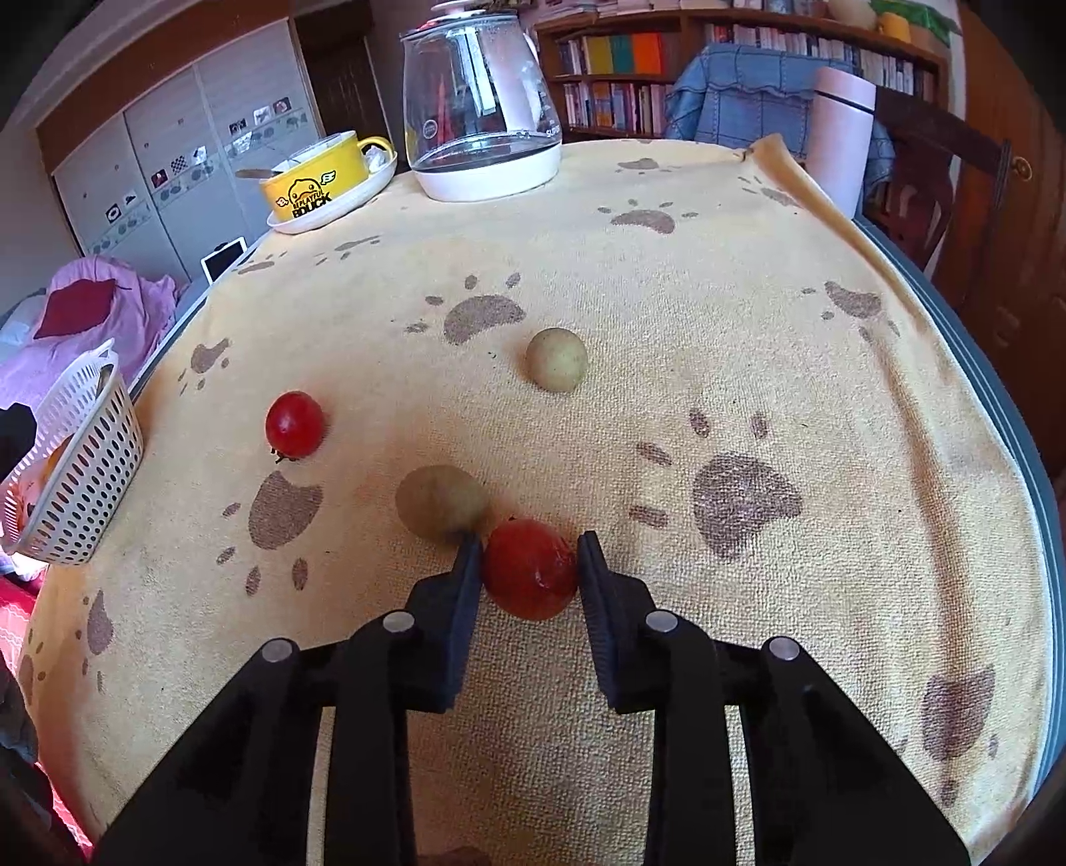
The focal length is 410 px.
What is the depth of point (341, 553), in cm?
14.1
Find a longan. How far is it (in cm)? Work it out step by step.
Position in the image: (440, 500)
Endpoints: (399, 484), (482, 522)
Apparent size = √((482 − 399)² + (522 − 484)²) = 91 px
Actual size ≈ 3.0 cm
Depth = focal length × actual size / apparent size = 410 × 3.0 / 91 = 13.5 cm
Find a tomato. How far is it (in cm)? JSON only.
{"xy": [531, 567], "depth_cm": 10.8}
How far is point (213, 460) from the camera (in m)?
0.182
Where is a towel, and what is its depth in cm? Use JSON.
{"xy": [666, 300], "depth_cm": 20.2}
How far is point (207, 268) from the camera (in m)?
0.974
